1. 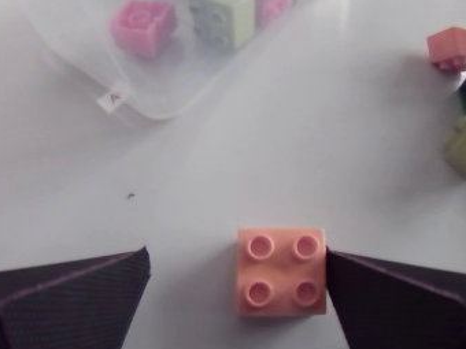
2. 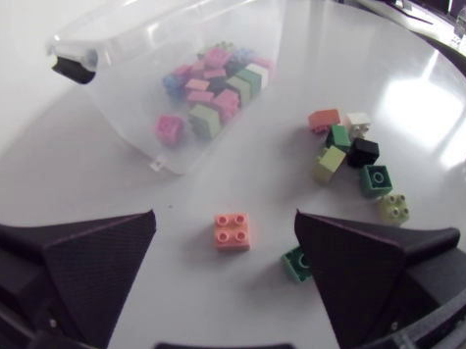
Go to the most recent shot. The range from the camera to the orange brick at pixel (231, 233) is 8 inches.
